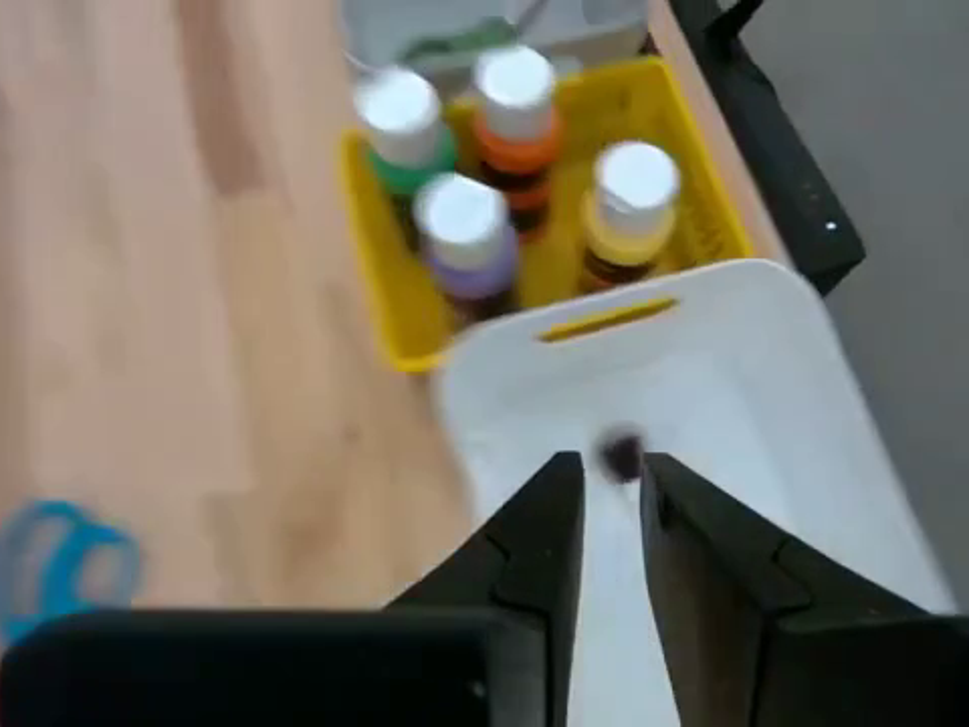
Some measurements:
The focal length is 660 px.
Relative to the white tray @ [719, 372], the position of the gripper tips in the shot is lower.
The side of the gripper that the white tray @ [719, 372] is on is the right.
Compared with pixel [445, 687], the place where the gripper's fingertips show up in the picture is higher.
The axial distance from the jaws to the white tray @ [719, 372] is 0.187 meters.
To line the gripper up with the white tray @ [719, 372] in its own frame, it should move 0.066 meters to the right and 0.054 meters down.
